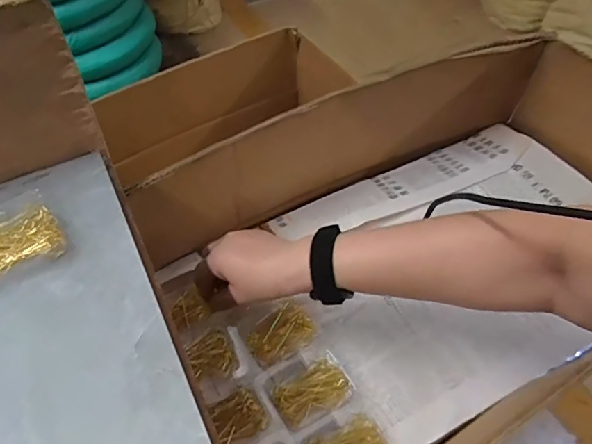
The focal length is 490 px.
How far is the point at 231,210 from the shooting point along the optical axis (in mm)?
603

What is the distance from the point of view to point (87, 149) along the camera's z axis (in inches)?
16.54

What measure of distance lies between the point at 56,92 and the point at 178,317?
281 millimetres

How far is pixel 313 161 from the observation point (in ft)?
2.109

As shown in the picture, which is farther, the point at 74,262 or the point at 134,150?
the point at 134,150

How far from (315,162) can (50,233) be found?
1.245 feet

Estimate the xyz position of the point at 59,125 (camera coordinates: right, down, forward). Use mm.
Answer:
(-199, -81, 391)

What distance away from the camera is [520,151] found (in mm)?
698

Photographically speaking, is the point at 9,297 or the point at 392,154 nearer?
the point at 9,297

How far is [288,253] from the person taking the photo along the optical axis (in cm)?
44.9

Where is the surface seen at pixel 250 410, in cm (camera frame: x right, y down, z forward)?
(-4.5, 18.5, 47.3)

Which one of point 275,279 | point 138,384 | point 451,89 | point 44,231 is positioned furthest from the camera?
point 451,89

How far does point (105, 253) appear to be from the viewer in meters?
0.351

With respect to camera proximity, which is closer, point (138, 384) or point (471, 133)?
point (138, 384)

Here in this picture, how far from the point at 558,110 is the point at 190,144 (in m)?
0.846

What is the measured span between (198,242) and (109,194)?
0.721 feet

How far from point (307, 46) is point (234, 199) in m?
0.551

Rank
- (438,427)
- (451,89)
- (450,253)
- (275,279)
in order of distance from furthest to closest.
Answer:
(451,89), (438,427), (275,279), (450,253)

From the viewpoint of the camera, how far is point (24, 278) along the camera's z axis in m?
0.332

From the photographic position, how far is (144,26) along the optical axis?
57.42 inches

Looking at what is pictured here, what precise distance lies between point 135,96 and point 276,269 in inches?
32.67

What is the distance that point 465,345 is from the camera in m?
0.554

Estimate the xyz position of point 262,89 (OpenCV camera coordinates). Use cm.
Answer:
(-8.3, -32.6, 119.3)
